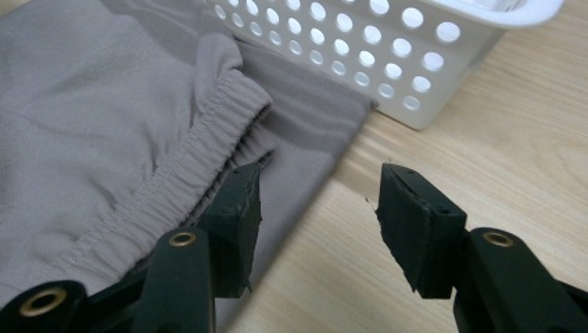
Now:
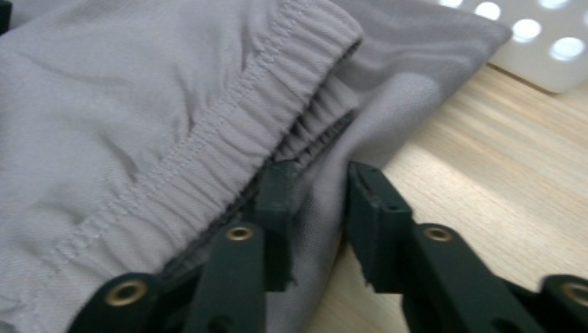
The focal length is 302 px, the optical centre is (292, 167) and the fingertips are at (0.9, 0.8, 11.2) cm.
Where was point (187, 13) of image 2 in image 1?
[152, 82]
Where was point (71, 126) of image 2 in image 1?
[65, 172]
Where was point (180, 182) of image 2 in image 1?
[147, 208]
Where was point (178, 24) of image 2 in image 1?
[145, 90]
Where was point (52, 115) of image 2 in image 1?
[49, 164]
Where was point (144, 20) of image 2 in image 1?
[120, 88]
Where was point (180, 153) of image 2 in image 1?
[147, 188]
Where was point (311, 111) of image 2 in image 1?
[240, 153]
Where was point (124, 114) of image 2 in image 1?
[105, 161]
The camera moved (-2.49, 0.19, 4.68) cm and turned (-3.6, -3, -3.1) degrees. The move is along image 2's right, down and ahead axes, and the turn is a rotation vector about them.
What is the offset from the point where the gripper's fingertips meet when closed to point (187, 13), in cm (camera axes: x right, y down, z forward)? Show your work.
Same point in image 1: (152, 82)
Lens distortion: small
Without the rotation = (152, 82) rotated by (3.6, 3, 3.1) degrees = (173, 56)
Shift in y = 56 - 13 = 43 px
Pixels from centre = 56 - 167 = -111 px
Depth = (focal length * move down - pixels from centre * move ahead) / shift = (302 * 0.19 - (-111) * 4.68) / 43 = (57.38 - (-519.48)) / 43 = 576.86 / 43 = 13.4 cm
Right of the camera = (x - centre x) * depth / focal length = (187 - 292) * 13.4 / 302 = -4.7 cm
Down from the camera = (y - centre y) * depth / focal length = (13 - 167) * 13.4 / 302 = -6.8 cm
From the fingertips = (right, down, depth) - fingertips = (-4.7, -6.8, 13.4) - (0.9, 0.8, 11.2) = (-5.6, -7.6, 2.2) cm
Between the fingers? no
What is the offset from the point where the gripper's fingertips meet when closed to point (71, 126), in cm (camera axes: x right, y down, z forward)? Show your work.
Same point in image 1: (65, 172)
Lens distortion: small
Without the rotation = (65, 172) rotated by (3.6, 3, 3.1) degrees = (89, 142)
Shift in x = 89 - 71 = 18 px
Pixels from centre = 89 - 292 = -203 px
Depth = (focal length * move right - pixels from centre * move ahead) / shift = (302 * (-2.49) - (-203) * 4.68) / 18 = (-751.98 - (-950.04)) / 18 = 198.06 / 18 = 11.0 cm
Right of the camera ~ -8.2 cm
Down from the camera ~ -1.5 cm
From the fingertips = (right, down, depth) - fingertips = (-8.2, -1.5, 11.0) - (0.9, 0.8, 11.2) = (-9.1, -2.3, -0.2) cm
Between the fingers? no
